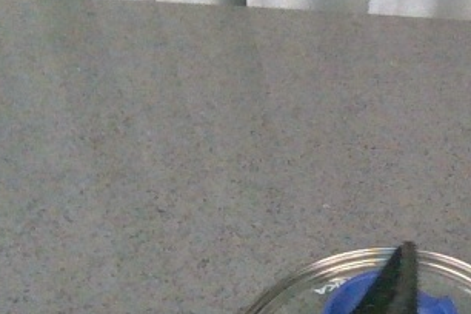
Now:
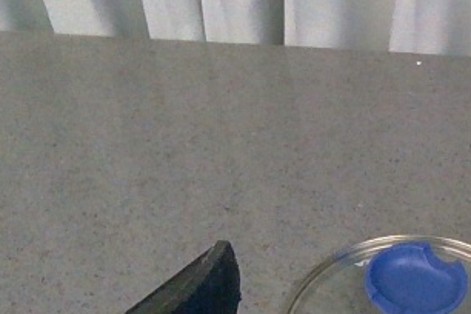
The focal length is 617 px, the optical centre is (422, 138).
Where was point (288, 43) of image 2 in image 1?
[251, 4]
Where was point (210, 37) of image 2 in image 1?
out of view
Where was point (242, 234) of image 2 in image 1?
[176, 245]
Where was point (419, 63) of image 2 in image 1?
[403, 28]
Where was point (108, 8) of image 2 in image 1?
out of view
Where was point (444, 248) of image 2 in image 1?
[429, 265]
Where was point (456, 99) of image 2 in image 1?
[446, 71]
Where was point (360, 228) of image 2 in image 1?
[326, 236]
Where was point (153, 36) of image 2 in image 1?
out of view
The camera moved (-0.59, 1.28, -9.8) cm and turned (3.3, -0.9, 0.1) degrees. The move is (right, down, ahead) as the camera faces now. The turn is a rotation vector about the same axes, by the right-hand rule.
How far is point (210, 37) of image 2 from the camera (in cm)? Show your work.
In image 1: out of view, so can't triangulate
Estimated depth ~ 75.1 cm
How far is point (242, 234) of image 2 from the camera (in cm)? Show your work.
In image 1: (176, 245)
Lens distortion: small
Without the rotation = (176, 245) rotated by (-3.3, 0.9, -0.1) degrees = (185, 282)
Parallax in x = 185 - 242 = -57 px
Pixels from centre = 185 - 422 = -237 px
Depth = (focal length * move right - pixels from centre * move ahead) / parallax = (617 * (-0.59) - (-237) * (-9.8)) / (-57) = (-364.03 - 2322.6) / (-57) = -2686.63 / (-57) = 47.1 cm
